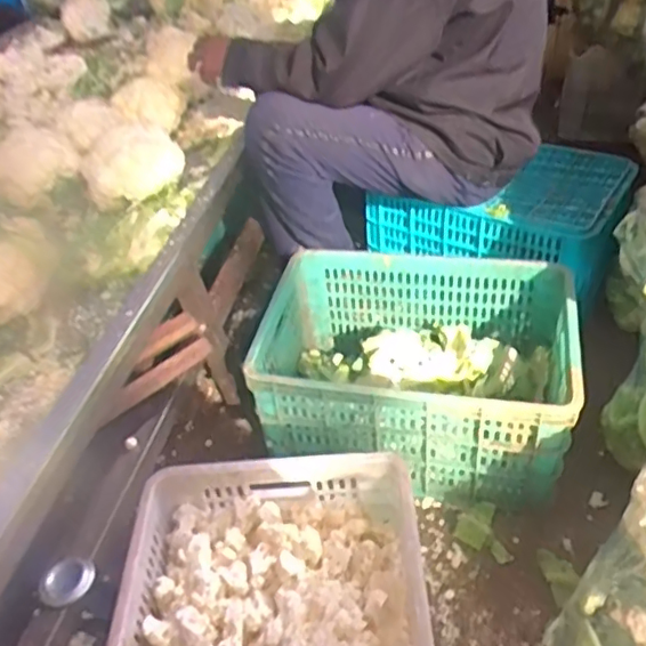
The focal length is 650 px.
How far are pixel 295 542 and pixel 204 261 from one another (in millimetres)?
1012

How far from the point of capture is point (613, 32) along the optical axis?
1966mm

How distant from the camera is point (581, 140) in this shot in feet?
7.203

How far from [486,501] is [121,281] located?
0.698m

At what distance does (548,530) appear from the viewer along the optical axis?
1065mm

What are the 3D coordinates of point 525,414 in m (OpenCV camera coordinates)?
(0.293, 0.133, 0.943)

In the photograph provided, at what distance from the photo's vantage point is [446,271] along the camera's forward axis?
4.138ft

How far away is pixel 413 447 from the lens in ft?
3.498

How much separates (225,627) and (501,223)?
93.6cm

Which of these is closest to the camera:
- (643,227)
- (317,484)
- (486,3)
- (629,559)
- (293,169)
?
(629,559)

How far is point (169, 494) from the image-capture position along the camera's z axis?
2.883 ft

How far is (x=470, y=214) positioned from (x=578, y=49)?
1.126 m

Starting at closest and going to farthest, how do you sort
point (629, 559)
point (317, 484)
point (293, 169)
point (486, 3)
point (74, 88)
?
point (629, 559), point (317, 484), point (486, 3), point (293, 169), point (74, 88)

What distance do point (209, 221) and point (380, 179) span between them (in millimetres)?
358

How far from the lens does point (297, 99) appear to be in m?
1.231

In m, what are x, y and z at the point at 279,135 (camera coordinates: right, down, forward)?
(-0.083, -0.353, 1.225)

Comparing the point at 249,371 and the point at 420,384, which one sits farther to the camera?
the point at 420,384

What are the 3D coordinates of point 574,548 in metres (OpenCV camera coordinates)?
(0.398, 0.357, 1.031)

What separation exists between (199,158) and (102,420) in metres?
0.789

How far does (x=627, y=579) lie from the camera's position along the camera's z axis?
76.6cm

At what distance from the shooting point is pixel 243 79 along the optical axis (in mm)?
1373

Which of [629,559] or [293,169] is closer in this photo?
[629,559]

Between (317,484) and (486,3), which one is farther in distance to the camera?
(486,3)
